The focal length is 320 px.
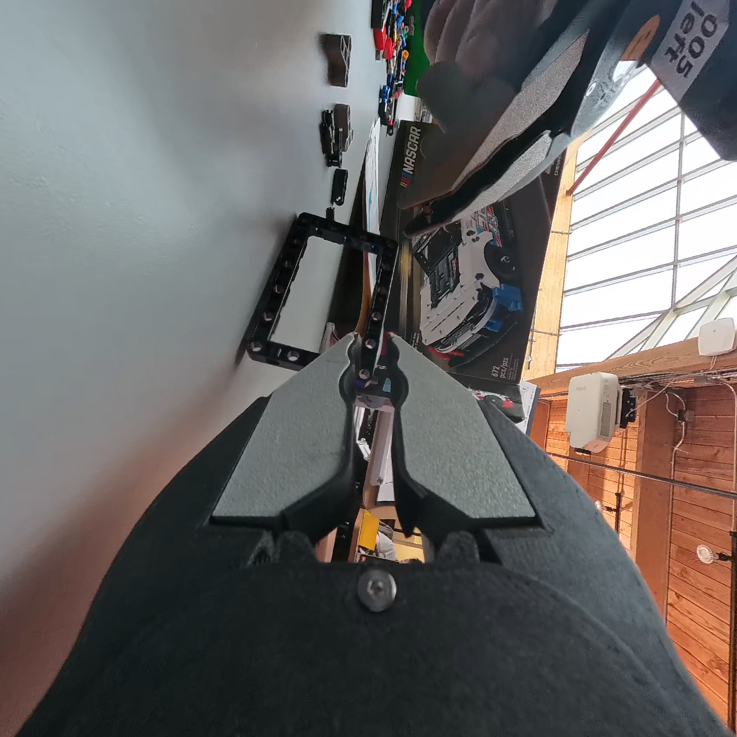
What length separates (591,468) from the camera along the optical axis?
4007 millimetres

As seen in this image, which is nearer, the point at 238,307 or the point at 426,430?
the point at 426,430

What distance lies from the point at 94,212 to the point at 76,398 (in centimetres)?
4.0

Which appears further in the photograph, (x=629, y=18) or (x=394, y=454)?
(x=629, y=18)

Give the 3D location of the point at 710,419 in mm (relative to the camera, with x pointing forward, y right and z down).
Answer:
(2700, 2937, 438)

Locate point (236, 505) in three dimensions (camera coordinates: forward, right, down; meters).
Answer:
(0.067, -0.027, 0.028)

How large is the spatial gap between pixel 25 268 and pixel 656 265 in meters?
6.223

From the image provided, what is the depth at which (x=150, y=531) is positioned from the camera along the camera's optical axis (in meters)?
0.062

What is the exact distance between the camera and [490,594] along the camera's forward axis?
49 mm

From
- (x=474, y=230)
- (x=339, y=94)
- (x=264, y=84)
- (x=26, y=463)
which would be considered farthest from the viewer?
(x=474, y=230)

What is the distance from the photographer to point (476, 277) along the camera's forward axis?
19.84 inches

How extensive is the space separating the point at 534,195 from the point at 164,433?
1.896 ft

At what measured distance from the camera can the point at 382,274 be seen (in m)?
0.168

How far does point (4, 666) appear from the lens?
6.7cm

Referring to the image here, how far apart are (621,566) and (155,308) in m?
0.119

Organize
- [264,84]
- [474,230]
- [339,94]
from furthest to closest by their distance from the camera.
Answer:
[474,230]
[339,94]
[264,84]

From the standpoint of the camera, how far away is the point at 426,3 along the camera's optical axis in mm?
190

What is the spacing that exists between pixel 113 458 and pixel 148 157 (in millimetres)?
75

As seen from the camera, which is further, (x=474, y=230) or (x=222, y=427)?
(x=474, y=230)

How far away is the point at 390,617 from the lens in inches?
1.84

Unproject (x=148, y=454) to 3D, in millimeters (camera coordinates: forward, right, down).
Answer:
(96, -64, 25)

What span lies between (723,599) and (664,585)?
48.5 cm

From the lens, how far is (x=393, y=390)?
0.349 feet
